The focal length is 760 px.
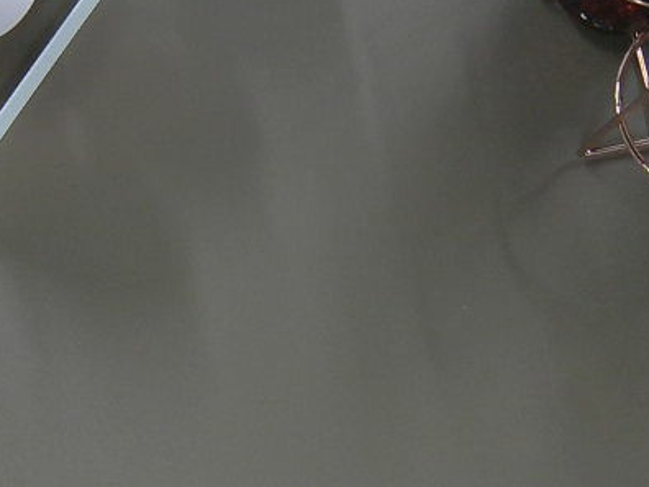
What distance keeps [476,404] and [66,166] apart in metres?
0.242

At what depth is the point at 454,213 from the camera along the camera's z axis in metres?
0.390

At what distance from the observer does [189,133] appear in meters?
0.398

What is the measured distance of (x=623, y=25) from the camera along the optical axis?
15.19 inches

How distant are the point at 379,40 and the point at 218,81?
3.41 inches

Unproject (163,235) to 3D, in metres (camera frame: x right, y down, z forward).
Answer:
(-0.083, -0.004, 0.390)

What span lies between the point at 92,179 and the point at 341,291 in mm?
143

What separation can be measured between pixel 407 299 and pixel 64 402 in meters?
0.181

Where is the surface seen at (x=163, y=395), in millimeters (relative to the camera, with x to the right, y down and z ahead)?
(-81, 77, 378)

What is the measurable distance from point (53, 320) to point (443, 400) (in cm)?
20.1

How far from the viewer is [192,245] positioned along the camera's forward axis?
38.9 cm

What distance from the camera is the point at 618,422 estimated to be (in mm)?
373

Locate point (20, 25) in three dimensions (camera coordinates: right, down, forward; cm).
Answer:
(-16.3, -11.7, 40.6)

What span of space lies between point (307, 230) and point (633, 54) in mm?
189

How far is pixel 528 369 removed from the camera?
0.378m

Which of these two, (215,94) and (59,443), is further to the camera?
(215,94)

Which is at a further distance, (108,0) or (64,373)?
(108,0)

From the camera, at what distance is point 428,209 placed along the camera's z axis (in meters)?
0.390

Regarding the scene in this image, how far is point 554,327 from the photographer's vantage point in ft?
1.248

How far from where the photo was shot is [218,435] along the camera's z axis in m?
0.375
